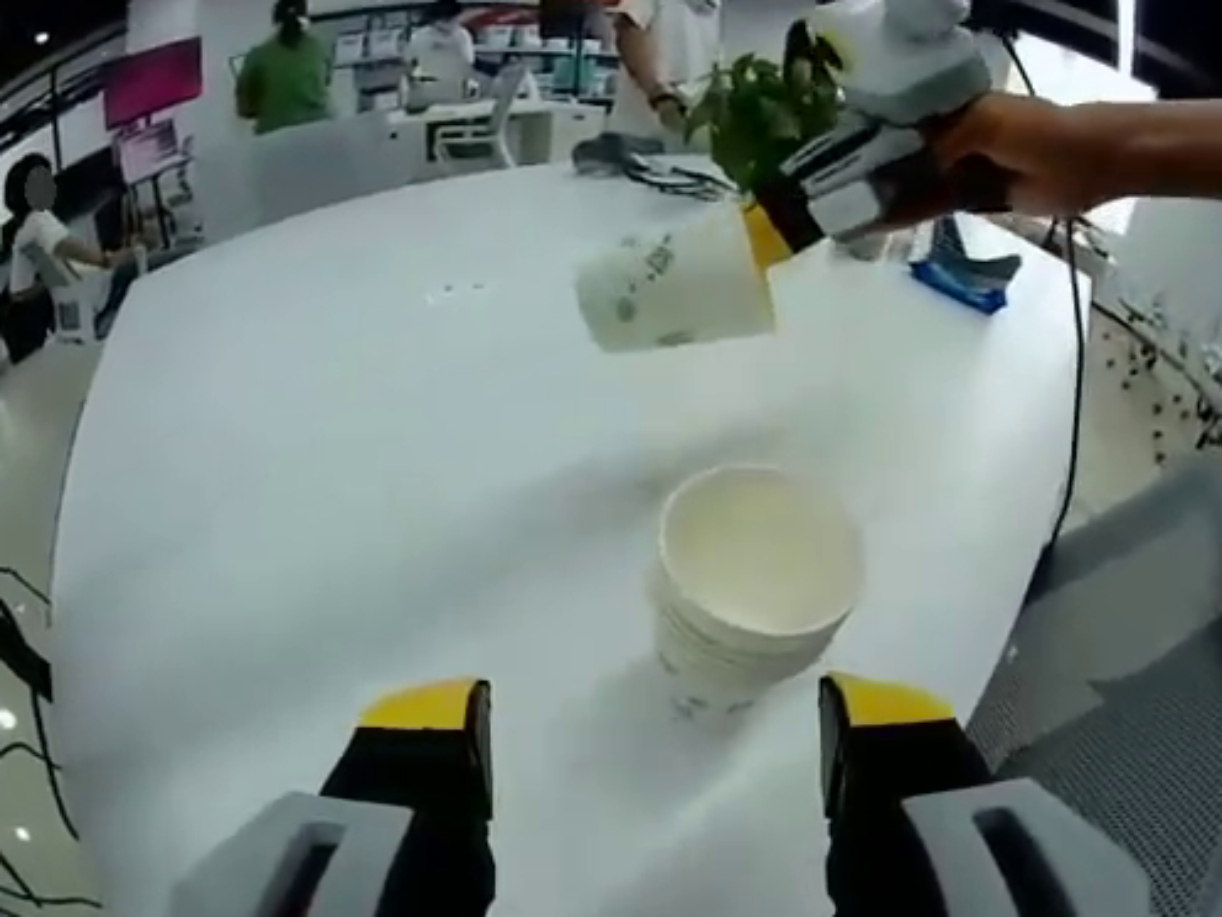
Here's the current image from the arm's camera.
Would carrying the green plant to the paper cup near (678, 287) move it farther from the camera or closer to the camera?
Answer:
Closer.
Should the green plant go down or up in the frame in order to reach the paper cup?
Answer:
Down.
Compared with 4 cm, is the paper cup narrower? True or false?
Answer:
False.
